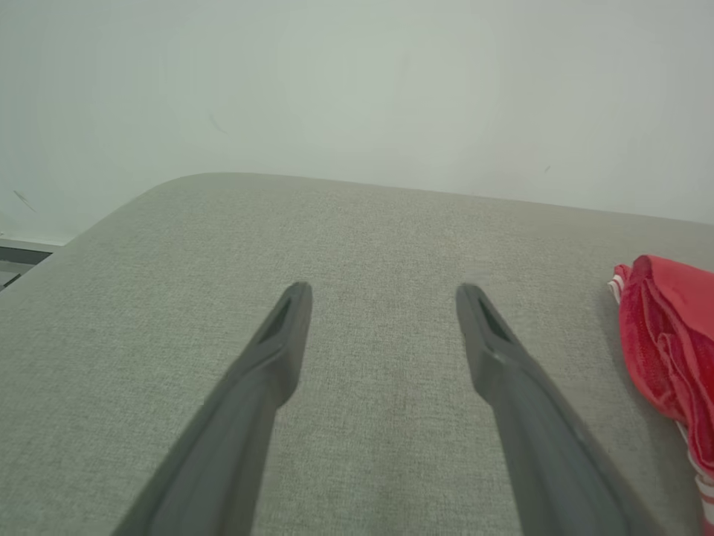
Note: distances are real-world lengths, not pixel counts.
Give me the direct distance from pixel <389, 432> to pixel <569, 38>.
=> 62.4 centimeters.
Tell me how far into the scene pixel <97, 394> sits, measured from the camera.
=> 20.7 centimeters.
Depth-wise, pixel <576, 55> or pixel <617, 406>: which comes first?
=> Pixel <617, 406>.
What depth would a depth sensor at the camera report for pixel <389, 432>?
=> 19.2 centimeters.
